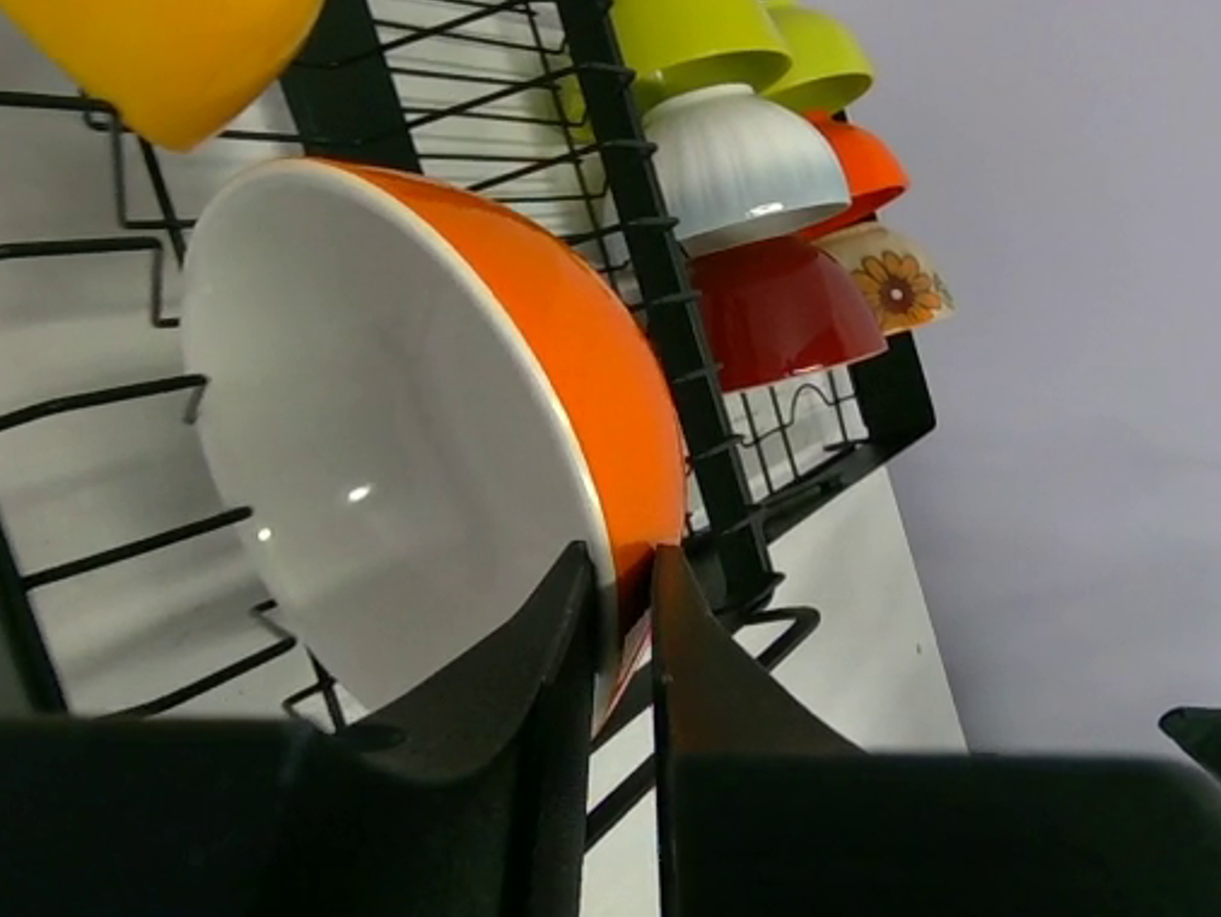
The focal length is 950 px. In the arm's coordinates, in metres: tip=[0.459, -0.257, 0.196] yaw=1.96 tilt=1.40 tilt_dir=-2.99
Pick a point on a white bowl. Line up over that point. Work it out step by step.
White bowl: at (749, 172)
Going straight down, the gripper lands at: (87, 671)
Error right in the image ≈ 0.166 m
Error up in the image ≈ 0.222 m
Image right, in the arm's axes = (cos(yaw), sin(yaw)) = (cos(1.96), sin(1.96)) = (-0.379, 0.925)
Image up, in the arm's axes = (-sin(yaw), cos(yaw)) = (-0.925, -0.379)
Move = error right * image right + error up * image up = 0.166 * (-0.379, 0.925) + 0.222 * (-0.925, -0.379) = (-0.268, 0.069) m
Goal = tip + move = (0.459, -0.257) + (-0.268, 0.069) = (0.191, -0.188) m
Distance to move = sqrt((-0.268)^2 + 0.069^2) = 0.277 m
Lined up before the move (within 0.02 m)? 0.277 >= 0.02, so no
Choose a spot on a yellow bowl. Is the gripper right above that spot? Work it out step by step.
Yellow bowl: at (828, 76)
Going straight down, the gripper lands at: (87, 671)
Error right in the image ≈ 0.250 m
Error up in the image ≈ 0.343 m
Image right, in the arm's axes = (cos(yaw), sin(yaw)) = (cos(1.96), sin(1.96)) = (-0.379, 0.925)
Image up, in the arm's axes = (-sin(yaw), cos(yaw)) = (-0.925, -0.379)
Move = error right * image right + error up * image up = 0.250 * (-0.379, 0.925) + 0.343 * (-0.925, -0.379) = (-0.412, 0.101) m
Goal = tip + move = (0.459, -0.257) + (-0.412, 0.101) = (0.047, -0.156) m
Distance to move = sqrt((-0.412)^2 + 0.101^2) = 0.424 m
Lined up (within 0.02 m)? 0.424 >= 0.02, so no
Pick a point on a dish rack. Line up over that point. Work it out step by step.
Dish rack: at (464, 8)
Going straight down, the gripper lands at: (87, 671)
Error right in the image ≈ 0.076 m
Error up in the image ≈ 0.294 m
Image right, in the arm's axes = (cos(yaw), sin(yaw)) = (cos(1.96), sin(1.96)) = (-0.379, 0.925)
Image up, in the arm's axes = (-sin(yaw), cos(yaw)) = (-0.925, -0.379)
Move = error right * image right + error up * image up = 0.076 * (-0.379, 0.925) + 0.294 * (-0.925, -0.379) = (-0.301, -0.041) m
Goal = tip + move = (0.459, -0.257) + (-0.301, -0.041) = (0.158, -0.298) m
Distance to move = sqrt((-0.301)^2 + (-0.041)^2) = 0.304 m
Lined up before the move (within 0.02 m)? 0.304 >= 0.02, so no
